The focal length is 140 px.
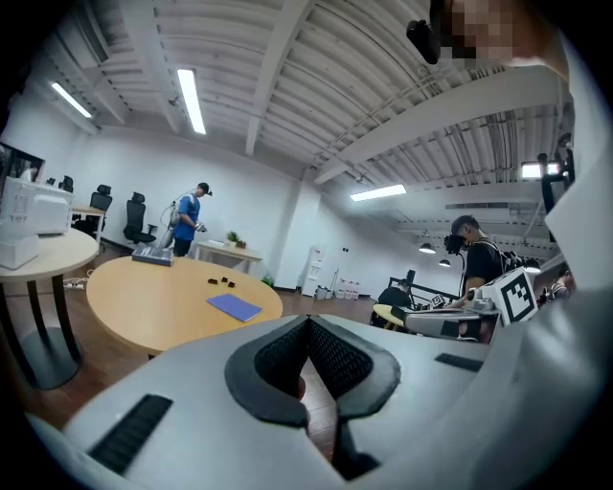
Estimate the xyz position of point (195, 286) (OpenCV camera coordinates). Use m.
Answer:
(-0.566, 0.216, 0.612)

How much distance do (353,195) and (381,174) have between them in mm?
765

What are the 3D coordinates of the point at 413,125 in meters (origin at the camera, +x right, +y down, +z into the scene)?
(1.177, -1.324, 1.123)

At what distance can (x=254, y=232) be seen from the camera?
2.987 metres

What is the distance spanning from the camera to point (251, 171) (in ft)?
9.133

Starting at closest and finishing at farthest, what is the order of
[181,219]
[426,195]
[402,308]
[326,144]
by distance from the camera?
[402,308] → [181,219] → [326,144] → [426,195]

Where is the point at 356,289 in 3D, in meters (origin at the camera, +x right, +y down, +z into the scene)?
(1.469, 1.360, 4.104)

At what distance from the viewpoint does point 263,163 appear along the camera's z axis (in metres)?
2.838

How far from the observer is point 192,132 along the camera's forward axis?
2.082 meters

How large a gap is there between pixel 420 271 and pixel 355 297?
432.5 centimetres

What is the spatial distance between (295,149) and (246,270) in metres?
2.772

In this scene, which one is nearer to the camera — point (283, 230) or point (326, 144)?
point (326, 144)

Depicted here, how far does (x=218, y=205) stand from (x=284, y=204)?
141.3 centimetres

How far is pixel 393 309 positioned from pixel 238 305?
4.264 ft

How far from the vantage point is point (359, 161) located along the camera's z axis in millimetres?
2036

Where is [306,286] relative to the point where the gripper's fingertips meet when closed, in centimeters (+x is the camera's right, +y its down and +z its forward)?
(-4.7, 94.3, 319.6)

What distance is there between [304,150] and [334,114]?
3.766 ft

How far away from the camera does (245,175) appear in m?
2.750

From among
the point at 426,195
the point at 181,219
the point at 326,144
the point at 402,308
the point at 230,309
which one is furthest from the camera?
the point at 426,195

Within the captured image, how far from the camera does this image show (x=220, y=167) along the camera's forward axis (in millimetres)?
2514

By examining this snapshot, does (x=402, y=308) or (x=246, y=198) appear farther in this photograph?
(x=246, y=198)

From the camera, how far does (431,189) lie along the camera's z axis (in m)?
2.377

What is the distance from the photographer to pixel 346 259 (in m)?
4.116

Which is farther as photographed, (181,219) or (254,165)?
(254,165)

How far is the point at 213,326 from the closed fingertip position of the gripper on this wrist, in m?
0.482

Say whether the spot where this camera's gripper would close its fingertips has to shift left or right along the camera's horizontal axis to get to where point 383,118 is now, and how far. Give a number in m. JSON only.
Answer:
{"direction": "right", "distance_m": 0.993}

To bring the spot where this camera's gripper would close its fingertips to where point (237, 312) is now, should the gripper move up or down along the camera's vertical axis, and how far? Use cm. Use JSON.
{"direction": "down", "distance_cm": 22.8}
